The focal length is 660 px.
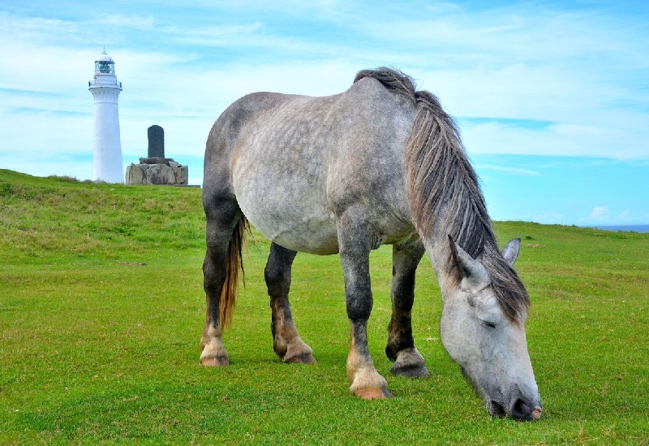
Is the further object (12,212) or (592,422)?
(12,212)

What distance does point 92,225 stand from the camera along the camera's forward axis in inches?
942

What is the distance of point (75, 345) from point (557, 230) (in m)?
24.7

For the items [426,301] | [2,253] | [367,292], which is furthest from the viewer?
[2,253]

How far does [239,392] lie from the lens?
21.5ft

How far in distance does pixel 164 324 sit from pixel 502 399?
288 inches

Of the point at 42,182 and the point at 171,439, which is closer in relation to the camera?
the point at 171,439

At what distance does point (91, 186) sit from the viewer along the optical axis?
1324 inches

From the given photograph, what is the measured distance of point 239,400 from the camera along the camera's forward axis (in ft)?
20.6

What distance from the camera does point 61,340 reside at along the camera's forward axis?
9508mm

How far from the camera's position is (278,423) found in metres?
5.44

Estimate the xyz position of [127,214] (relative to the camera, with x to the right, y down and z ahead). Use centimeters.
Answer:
(-786, -32, 2641)

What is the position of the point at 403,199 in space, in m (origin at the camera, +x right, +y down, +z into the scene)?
(0.72, -0.21, 6.02)

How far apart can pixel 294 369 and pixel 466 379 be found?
298 centimetres

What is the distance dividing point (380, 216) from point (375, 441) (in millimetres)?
2119

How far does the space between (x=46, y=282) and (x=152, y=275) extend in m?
2.54

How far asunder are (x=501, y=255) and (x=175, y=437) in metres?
2.94

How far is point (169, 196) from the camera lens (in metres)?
30.2

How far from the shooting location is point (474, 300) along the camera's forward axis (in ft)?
16.1

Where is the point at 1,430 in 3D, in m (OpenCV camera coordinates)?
(-2.73, 1.75, 5.58)

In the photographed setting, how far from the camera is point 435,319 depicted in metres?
11.2

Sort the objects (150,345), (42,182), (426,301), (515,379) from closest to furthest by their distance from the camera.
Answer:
(515,379)
(150,345)
(426,301)
(42,182)
